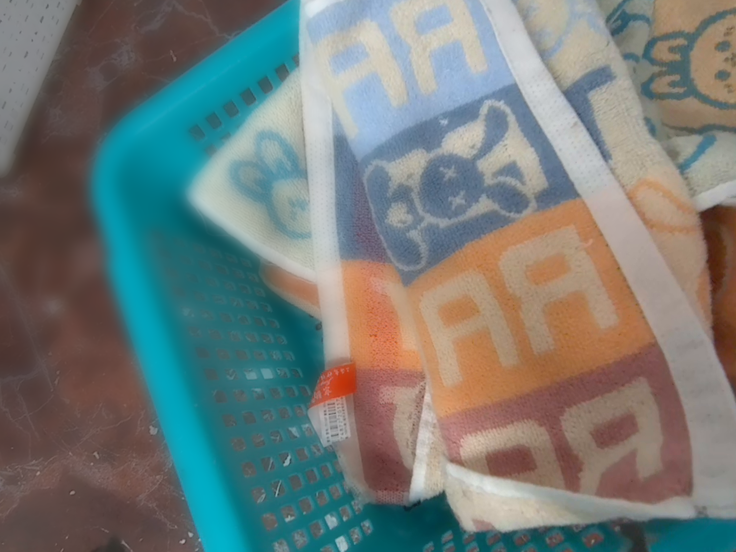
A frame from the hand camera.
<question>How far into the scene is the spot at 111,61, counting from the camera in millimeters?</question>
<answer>408 mm</answer>
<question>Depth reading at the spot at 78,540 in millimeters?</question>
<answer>298 mm</answer>
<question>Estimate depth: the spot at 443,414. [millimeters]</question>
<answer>211 mm</answer>
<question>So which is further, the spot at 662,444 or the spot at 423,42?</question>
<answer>The spot at 423,42</answer>
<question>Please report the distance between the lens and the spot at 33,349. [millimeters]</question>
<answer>345 mm</answer>
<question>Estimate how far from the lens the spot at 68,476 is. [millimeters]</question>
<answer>311 mm</answer>
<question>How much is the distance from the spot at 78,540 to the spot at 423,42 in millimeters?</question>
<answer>333 mm</answer>
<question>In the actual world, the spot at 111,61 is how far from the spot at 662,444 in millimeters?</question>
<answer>453 mm</answer>
